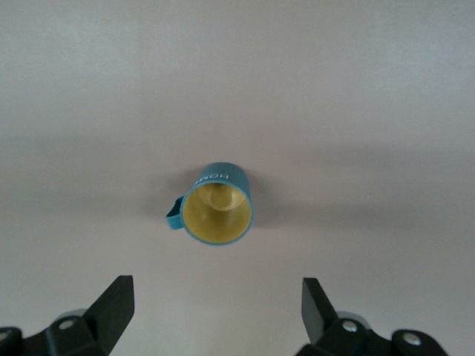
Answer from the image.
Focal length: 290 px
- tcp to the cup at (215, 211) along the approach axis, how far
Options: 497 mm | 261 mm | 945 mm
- 261 mm
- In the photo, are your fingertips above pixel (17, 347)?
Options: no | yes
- yes
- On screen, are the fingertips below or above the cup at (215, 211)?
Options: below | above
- below
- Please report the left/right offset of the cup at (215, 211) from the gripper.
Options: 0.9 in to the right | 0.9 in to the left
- 0.9 in to the left
